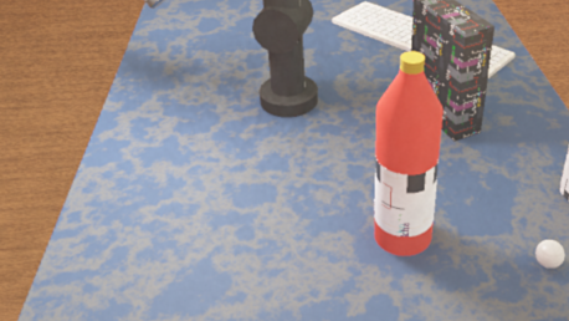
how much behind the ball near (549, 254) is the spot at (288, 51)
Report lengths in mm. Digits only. 277
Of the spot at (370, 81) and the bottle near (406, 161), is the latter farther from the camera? no
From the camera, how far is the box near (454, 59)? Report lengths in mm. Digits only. 1060
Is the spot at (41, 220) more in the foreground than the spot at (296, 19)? no
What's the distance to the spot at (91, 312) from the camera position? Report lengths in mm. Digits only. 910
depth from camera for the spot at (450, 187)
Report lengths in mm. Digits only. 1048
